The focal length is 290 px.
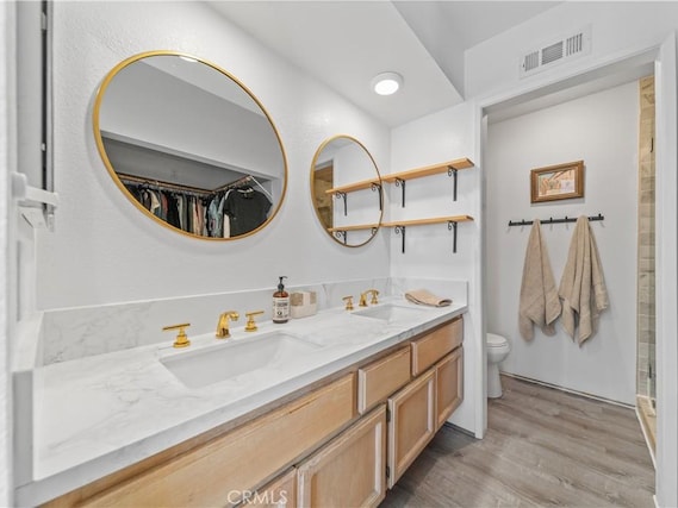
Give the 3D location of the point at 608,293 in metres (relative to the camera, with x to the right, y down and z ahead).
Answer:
(2.07, 0.30, 2.12)

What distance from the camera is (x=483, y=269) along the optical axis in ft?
5.81

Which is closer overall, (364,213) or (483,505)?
(483,505)

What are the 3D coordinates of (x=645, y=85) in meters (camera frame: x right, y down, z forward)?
(2.19, -1.21, 1.97)

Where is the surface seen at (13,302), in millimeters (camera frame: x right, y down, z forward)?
(-363, 55, 334)

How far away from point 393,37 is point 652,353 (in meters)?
2.62

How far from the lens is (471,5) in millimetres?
1577

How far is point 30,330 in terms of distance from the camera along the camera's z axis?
565 millimetres

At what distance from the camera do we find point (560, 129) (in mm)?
2336

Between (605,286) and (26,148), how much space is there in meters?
3.06

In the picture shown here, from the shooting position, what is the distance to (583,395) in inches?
86.1

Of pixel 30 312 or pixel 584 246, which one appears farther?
pixel 584 246

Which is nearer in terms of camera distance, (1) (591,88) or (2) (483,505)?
(2) (483,505)

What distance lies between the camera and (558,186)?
7.61 ft

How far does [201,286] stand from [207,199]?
346 mm

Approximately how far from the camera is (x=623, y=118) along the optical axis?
6.80 feet

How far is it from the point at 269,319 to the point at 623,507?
1803 millimetres

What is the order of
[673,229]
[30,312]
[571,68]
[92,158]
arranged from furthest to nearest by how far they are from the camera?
[571,68] > [673,229] > [92,158] > [30,312]

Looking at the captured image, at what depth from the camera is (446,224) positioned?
187cm

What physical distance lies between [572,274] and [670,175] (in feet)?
4.09

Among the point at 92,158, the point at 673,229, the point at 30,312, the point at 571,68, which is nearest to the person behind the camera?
the point at 30,312

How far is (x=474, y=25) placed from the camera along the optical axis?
1678 millimetres

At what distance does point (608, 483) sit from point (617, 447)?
1.25 feet
